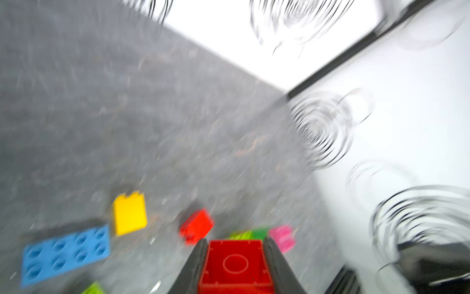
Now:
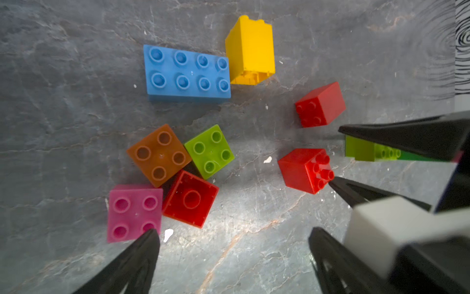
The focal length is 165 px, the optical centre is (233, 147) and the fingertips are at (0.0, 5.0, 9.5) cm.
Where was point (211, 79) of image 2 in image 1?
[89, 249]
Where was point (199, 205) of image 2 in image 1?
out of view
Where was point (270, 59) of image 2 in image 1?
[141, 217]
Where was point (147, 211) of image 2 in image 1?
out of view
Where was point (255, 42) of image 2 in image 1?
[127, 212]
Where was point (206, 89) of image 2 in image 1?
[83, 259]
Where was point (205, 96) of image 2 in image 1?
[81, 266]
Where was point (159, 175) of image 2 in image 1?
out of view
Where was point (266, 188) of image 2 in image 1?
out of view
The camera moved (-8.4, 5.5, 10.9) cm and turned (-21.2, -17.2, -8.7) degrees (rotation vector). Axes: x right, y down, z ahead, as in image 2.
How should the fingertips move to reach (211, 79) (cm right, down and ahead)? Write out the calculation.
In image 1: (89, 249)
Lens distortion: small, but non-square pixels can throw off triangulation
Estimated depth ≈ 13.2 cm
Right of the camera ≈ -1.8 cm
Down from the camera ≈ -5.1 cm
Offset = (right, down, depth) − fingertips = (-1.8, -5.1, 13.2) − (0.0, 5.0, 9.5) = (-1.8, -10.1, 3.7) cm
Between the fingers? no
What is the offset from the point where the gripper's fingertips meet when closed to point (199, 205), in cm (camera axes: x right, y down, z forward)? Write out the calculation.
In image 1: out of view, so can't triangulate
Estimated depth ≈ 12.8 cm
Right of the camera ≈ -2.6 cm
Down from the camera ≈ 4.2 cm
Offset = (right, down, depth) − fingertips = (-2.6, 4.2, 12.8) − (0.0, 5.0, 9.5) = (-2.6, -0.8, 3.3) cm
Between the fingers? no
